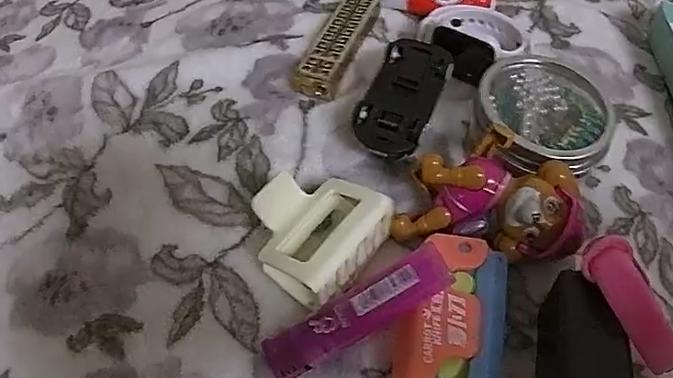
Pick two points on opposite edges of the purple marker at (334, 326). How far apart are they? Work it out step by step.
Actual size ≈ 7.9 cm
Edge pixels: (268, 365), (445, 262)
Size in the image = sqrt((445 - 268)^2 + (365 - 262)^2) = 205 px
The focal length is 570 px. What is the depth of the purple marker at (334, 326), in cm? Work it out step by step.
Distance from the camera = focal length * actual size / size in the image = 570 * 7.9 / 205 = 22.0 cm
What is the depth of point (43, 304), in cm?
23.9
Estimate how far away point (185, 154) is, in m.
0.28
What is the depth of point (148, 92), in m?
0.30
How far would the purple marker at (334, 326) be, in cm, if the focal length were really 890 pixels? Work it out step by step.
Distance from the camera = focal length * actual size / size in the image = 890 * 7.9 / 205 = 34.3 cm
